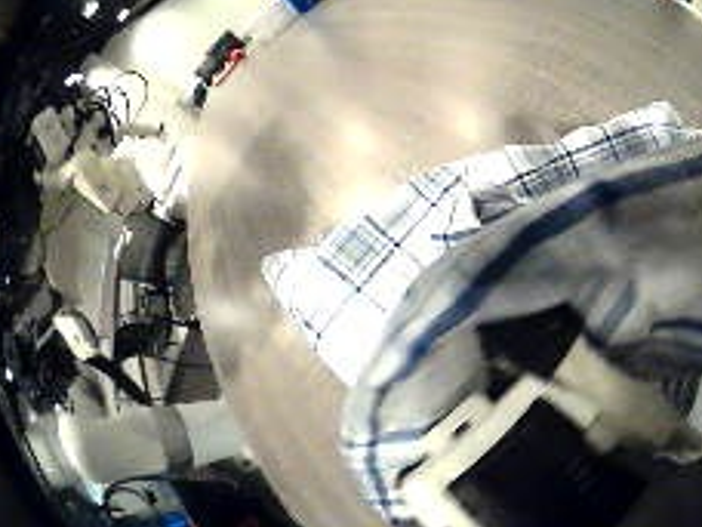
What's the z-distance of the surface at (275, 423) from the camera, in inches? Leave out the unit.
8
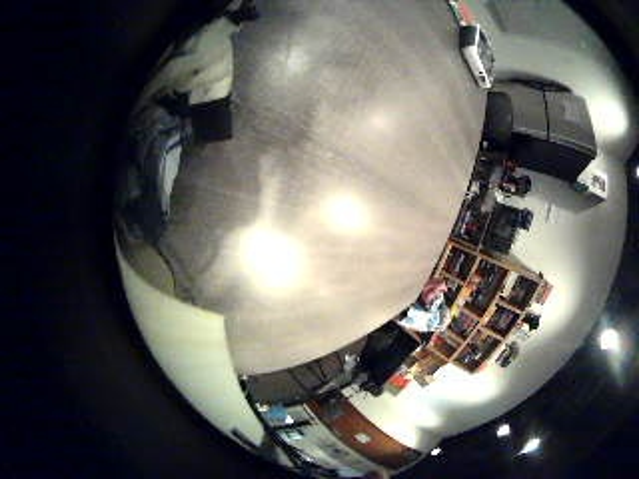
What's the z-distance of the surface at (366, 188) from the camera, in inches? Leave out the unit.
7
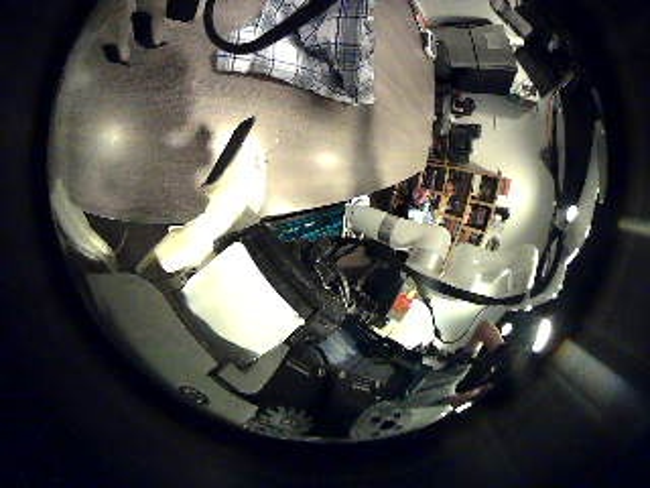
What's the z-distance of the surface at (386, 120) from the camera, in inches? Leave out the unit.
17
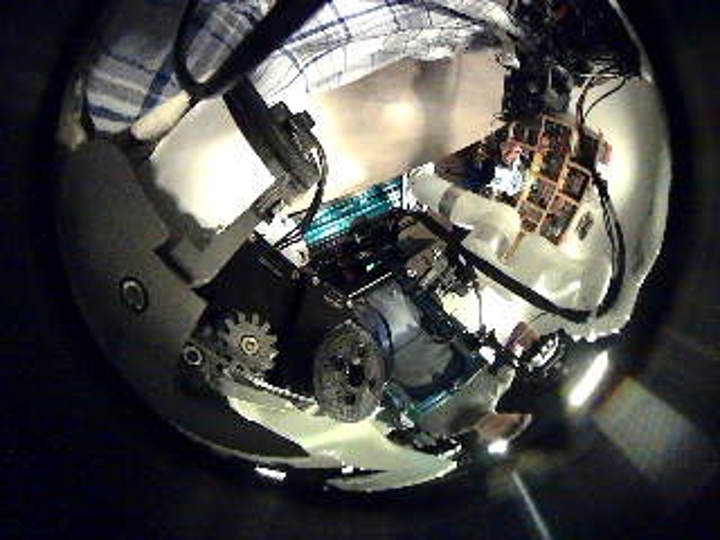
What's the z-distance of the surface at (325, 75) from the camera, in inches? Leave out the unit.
8
